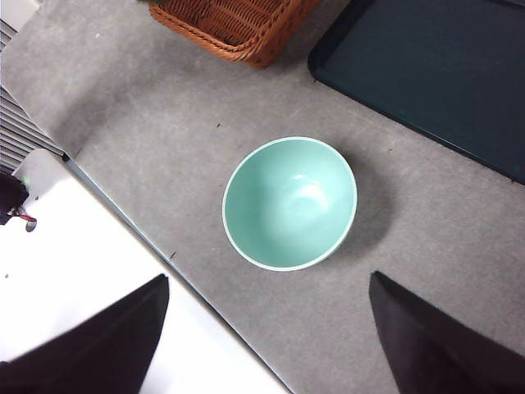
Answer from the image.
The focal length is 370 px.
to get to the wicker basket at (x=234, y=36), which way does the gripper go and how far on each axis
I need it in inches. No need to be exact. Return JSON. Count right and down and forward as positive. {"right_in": -2, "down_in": -4, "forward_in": 16}
